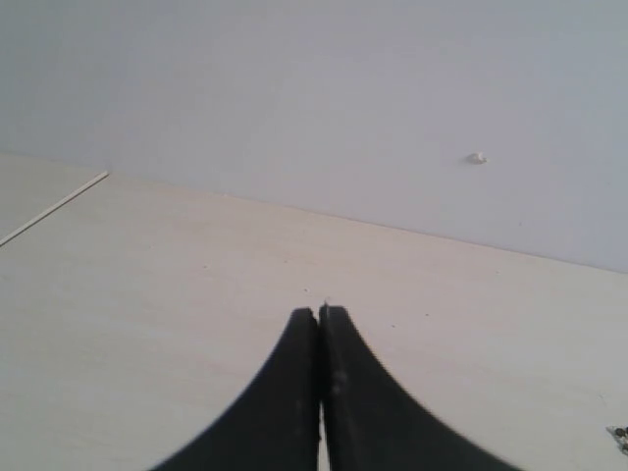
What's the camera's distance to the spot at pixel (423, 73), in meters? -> 0.578 meters
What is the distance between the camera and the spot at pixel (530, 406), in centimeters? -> 42.8 centimeters
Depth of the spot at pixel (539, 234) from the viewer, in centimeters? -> 67.0 centimeters
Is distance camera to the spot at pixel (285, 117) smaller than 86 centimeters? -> Yep
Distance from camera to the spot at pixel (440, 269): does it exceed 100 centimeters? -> Nope
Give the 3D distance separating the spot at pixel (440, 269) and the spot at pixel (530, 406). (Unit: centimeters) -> 22.3 centimeters
